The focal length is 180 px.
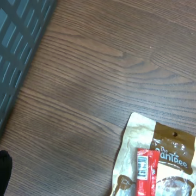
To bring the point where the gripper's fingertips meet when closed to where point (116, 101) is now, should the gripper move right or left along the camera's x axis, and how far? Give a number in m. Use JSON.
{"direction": "right", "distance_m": 0.030}

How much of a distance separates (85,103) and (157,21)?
19.8 cm

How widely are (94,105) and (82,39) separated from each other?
0.387ft

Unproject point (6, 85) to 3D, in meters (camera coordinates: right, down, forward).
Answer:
(-0.116, -0.016, 0.227)

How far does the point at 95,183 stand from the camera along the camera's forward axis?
0.283 meters

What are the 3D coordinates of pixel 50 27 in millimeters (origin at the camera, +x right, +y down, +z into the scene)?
(-84, -124, 315)

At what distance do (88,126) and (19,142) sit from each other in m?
0.117

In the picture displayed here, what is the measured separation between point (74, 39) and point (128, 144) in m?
0.199

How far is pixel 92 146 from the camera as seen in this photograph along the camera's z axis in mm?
290

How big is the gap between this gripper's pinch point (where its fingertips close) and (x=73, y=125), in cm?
20.4

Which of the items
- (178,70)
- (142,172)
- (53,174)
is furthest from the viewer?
(178,70)

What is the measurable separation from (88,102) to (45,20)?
5.86 inches

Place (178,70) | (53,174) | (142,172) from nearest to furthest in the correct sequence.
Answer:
(142,172) < (53,174) < (178,70)

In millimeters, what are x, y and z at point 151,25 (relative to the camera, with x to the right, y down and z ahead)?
(96, -130, 316)

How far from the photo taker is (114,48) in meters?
0.310

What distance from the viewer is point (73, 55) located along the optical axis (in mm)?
309

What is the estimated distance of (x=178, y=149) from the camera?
0.272 meters

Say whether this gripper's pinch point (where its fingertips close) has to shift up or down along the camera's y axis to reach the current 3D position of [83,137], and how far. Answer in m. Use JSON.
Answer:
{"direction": "down", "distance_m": 0.032}

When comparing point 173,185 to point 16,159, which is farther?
point 16,159

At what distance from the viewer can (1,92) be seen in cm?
22.2

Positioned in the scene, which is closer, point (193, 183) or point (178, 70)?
point (193, 183)

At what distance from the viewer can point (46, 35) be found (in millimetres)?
313

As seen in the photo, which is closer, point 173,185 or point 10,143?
point 173,185

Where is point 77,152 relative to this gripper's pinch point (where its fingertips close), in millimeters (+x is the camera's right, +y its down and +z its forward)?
(-35, 54, 194)

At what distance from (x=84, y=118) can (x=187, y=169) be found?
17.6cm

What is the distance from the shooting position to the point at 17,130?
293mm

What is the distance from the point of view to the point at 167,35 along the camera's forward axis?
31.3cm
